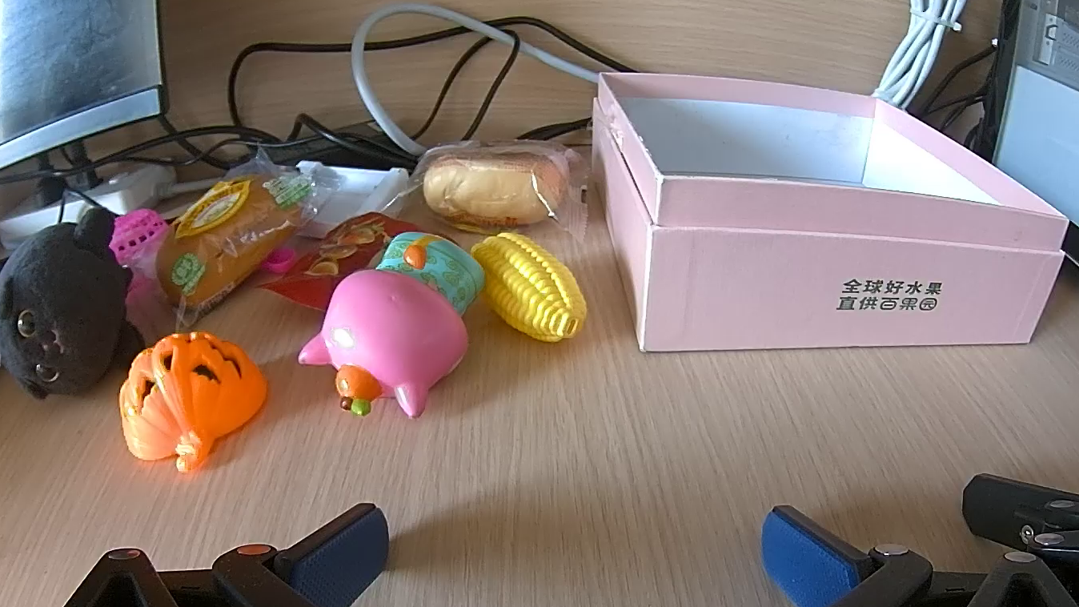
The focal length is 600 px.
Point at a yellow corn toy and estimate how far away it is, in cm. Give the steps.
Location: (535, 295)
Endpoints: (499, 316), (556, 258)
Apparent span = √((556 - 499)² + (316 - 258)²) = 81 px
Actual span ≈ 2.9 cm
Depth = focal length · actual span / apparent span = 600 · 2.9 / 81 = 21.5 cm
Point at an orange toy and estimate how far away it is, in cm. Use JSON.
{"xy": [189, 389], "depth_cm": 16.3}
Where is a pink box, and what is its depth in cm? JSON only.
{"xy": [771, 216], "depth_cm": 18.2}
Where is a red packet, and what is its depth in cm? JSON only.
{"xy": [353, 241], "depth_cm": 25.1}
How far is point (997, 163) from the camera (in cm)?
32.4
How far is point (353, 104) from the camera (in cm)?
36.9
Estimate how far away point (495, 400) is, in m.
0.194
